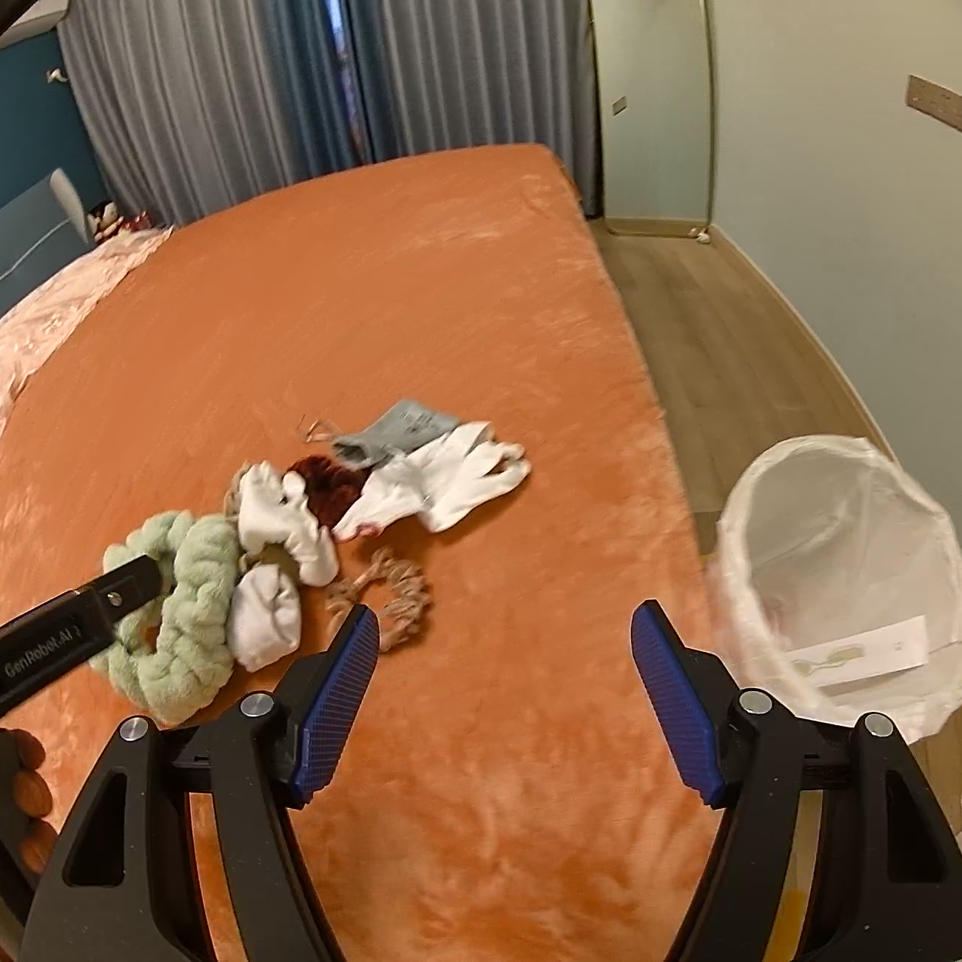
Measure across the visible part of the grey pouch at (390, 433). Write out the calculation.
True size ≈ 9.8 cm
Endpoints: (338, 461), (437, 410)
Size in the image = √((437 - 338)² + (461 - 410)²) = 111 px
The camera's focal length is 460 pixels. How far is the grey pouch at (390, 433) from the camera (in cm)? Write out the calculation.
Distance from the camera = focal length × true size / size in the image = 460 × 9.8 / 111 = 40.6 cm
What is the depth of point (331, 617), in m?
0.29
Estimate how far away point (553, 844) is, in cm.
20.1
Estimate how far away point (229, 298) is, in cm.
65.7
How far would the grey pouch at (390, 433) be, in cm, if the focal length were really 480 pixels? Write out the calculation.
Distance from the camera = focal length × true size / size in the image = 480 × 9.8 / 111 = 42.4 cm
